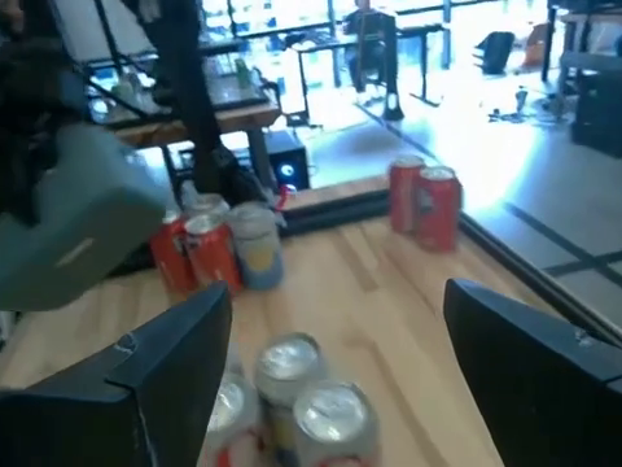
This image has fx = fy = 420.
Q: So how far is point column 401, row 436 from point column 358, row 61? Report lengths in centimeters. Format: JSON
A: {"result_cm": 174.1}
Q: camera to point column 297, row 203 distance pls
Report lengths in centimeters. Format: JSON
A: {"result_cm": 74.6}
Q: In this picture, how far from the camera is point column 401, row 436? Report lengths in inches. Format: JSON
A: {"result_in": 15.1}
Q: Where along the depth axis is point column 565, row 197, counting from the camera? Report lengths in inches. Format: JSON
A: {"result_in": 89.7}
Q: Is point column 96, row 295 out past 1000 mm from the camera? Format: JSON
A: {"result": false}
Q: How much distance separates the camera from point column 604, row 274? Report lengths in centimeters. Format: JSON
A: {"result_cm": 173.6}
